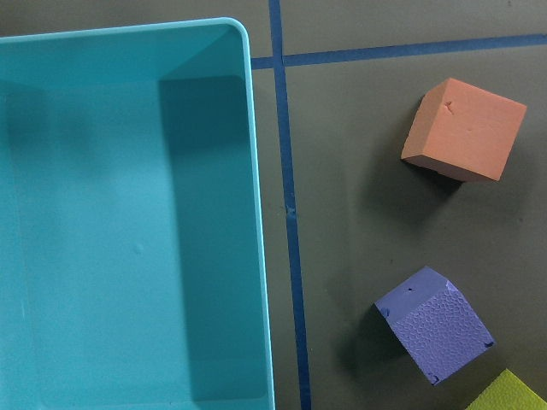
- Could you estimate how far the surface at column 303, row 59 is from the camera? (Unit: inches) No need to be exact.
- 14 inches
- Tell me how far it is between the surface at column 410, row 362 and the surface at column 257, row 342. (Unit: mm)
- 145 millimetres
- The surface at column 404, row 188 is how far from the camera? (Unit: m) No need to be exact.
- 0.36 metres
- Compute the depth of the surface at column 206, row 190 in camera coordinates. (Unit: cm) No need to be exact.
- 36 centimetres
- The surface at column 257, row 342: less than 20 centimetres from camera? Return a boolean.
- false
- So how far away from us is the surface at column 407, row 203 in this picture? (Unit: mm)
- 362 millimetres
